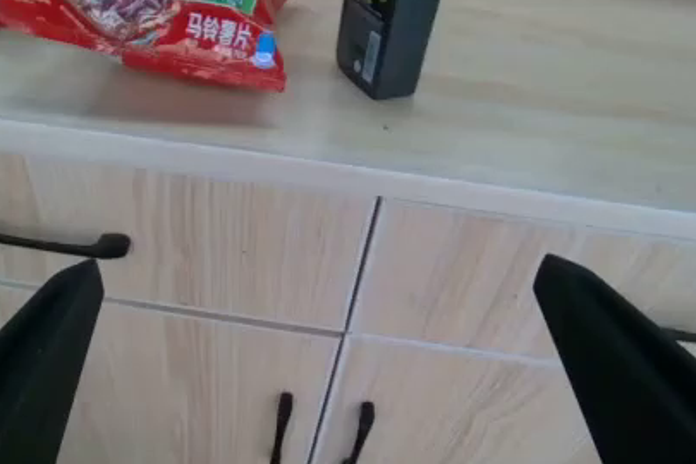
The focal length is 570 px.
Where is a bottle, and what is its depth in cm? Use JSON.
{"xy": [387, 38], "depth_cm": 35.2}
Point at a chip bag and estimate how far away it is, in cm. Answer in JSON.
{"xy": [146, 24], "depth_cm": 31.2}
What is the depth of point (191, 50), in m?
0.32
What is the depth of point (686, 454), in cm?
7.8
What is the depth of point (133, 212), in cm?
37.2
